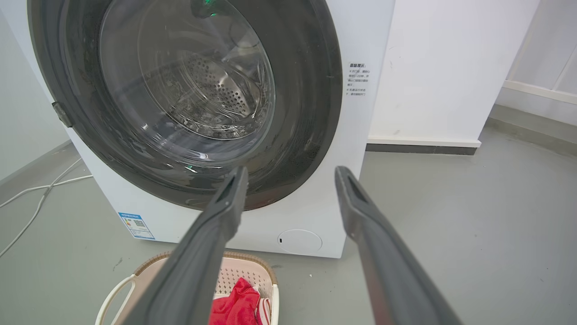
Estimate how far from the lens pixel (528, 106) is. Use m. Just the number. Answer: 1.051
Camera-to-pixel (341, 270) range (m)? Just the number. Answer: 0.605
which is deeper pixel (53, 132) or pixel (405, 228) Answer: pixel (53, 132)
depth of pixel (184, 147)
Use m. Just the number. Answer: 0.461
Compare the depth of pixel (55, 129) and pixel (131, 16). Which is farther? Answer: pixel (55, 129)
Could you work out the distance between pixel (341, 270) and pixel (528, 106) (m)? Just the number. Answer: 1.287
